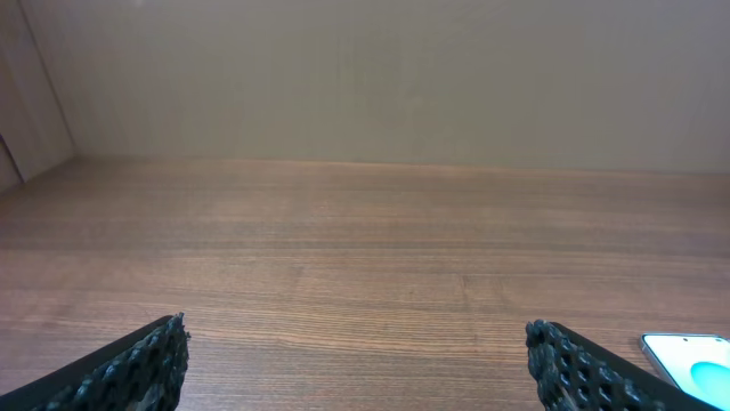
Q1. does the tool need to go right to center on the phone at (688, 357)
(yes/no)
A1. yes

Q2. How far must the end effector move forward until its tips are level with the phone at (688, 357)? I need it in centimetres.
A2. 13.5 centimetres

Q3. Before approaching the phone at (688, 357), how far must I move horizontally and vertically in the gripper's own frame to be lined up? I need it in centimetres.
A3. right 25.3 centimetres; down 15.9 centimetres

